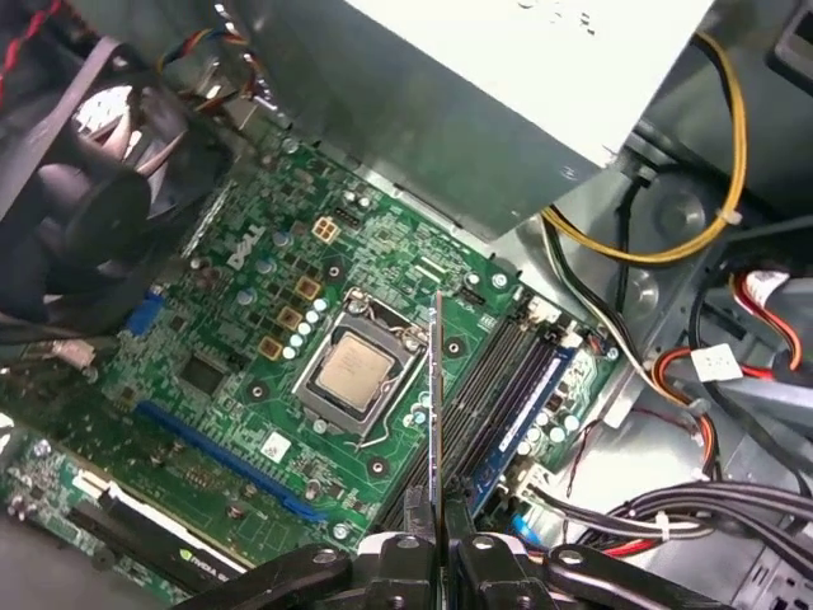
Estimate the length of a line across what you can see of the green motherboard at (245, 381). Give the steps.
Physical size ≈ 17.9 cm
Endpoints: (159, 507), (378, 189)
Size in pixels = √((378 − 159)² + (507 − 189)²) = 386 px
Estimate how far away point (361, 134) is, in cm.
22.8
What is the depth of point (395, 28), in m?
0.127
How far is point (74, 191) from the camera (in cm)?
14.9
